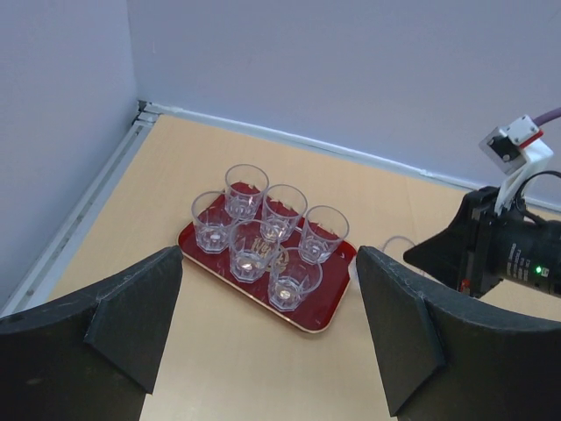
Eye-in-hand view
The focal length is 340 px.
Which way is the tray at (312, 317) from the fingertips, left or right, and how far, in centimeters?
4.6 cm to the right.
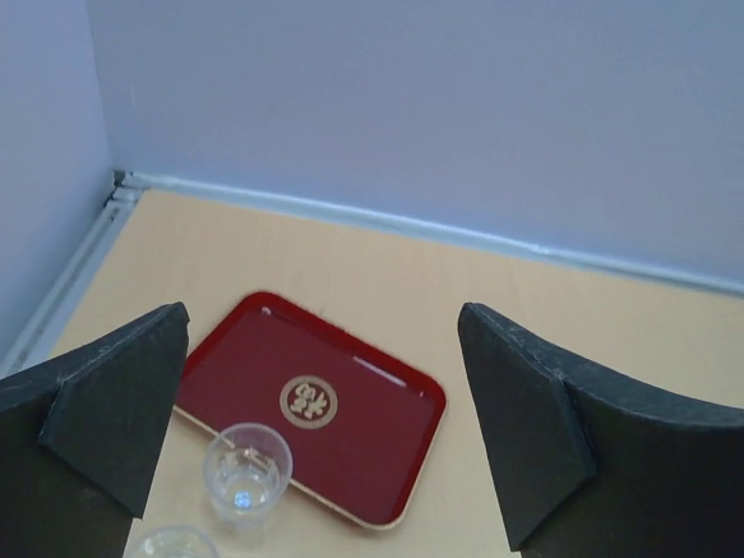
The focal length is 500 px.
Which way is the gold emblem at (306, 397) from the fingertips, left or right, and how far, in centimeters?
2.8 cm to the left.
